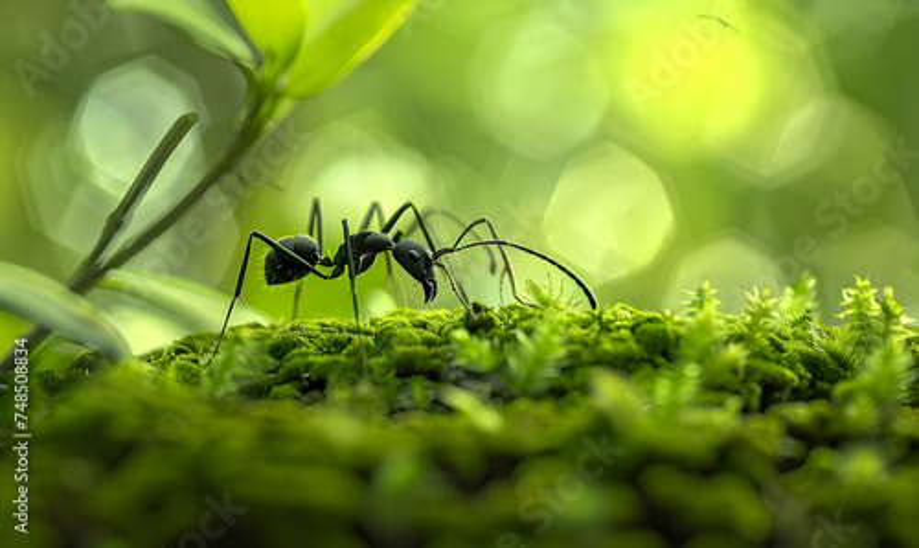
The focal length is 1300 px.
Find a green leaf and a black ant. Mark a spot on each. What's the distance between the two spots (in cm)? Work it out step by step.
Green leaf: pixel (181, 298), depth ≈ 5.8 cm
Black ant: pixel (366, 251), depth ≈ 7.4 cm
Difference in the image plane ≈ 0.7 cm
Depth difference = 7.4 − 5.8 = 1.6 cm
Distance = √(difference in the image plane² + depth difference²) = √(0.7² + 1.6²) = 1.7 cm
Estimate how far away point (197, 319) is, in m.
0.057
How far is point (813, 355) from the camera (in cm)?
5.1
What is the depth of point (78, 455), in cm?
4.1
